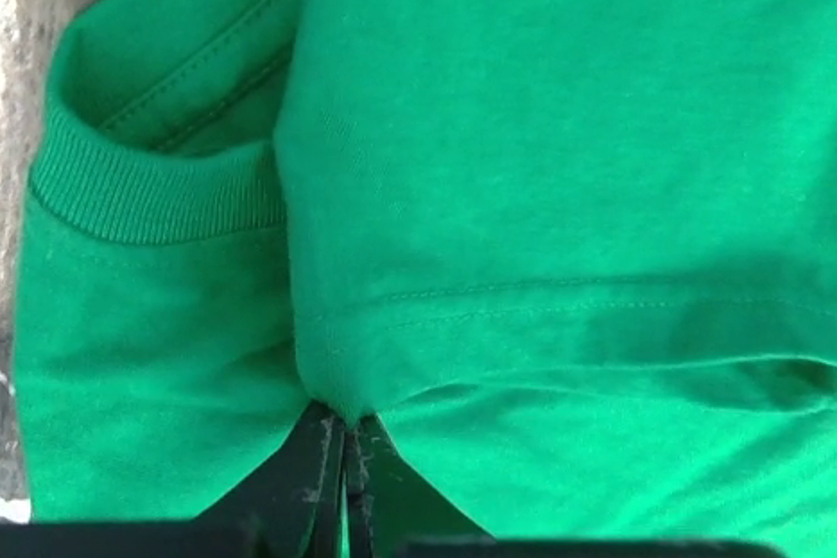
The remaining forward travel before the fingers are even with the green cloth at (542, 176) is thirty-one millimetres.
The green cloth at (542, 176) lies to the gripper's right.
